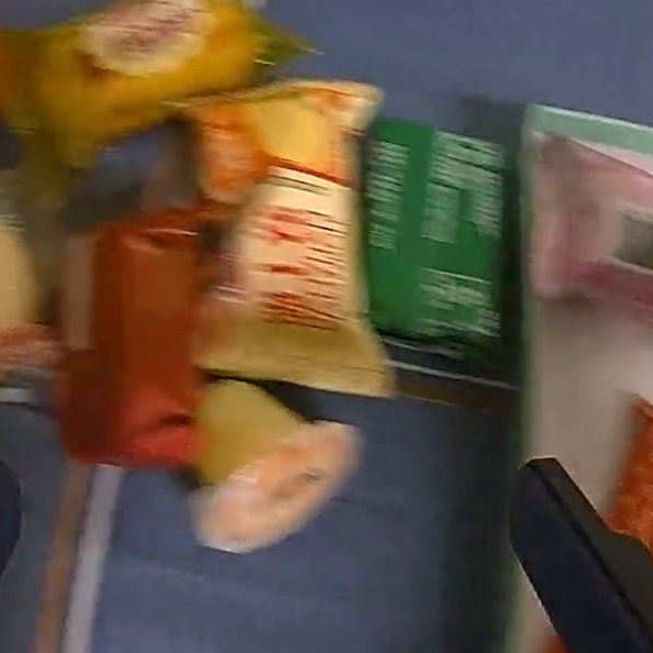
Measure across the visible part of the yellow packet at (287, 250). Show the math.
Real span: about 9.2 cm
Endpoints: (280, 82), (294, 383)
Span in the image = sqrt((294 - 280)^2 + (383 - 82)^2) = 301 px
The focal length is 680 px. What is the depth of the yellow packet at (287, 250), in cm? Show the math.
Distance from the camera = focal length * real span / span in the image = 680 * 9.2 / 301 = 20.8 cm
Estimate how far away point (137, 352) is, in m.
0.170
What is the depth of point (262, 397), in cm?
18.9
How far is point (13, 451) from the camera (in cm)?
20.0
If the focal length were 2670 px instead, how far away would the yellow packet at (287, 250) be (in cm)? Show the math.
Distance from the camera = focal length * real span / span in the image = 2670 * 9.2 / 301 = 81.6 cm
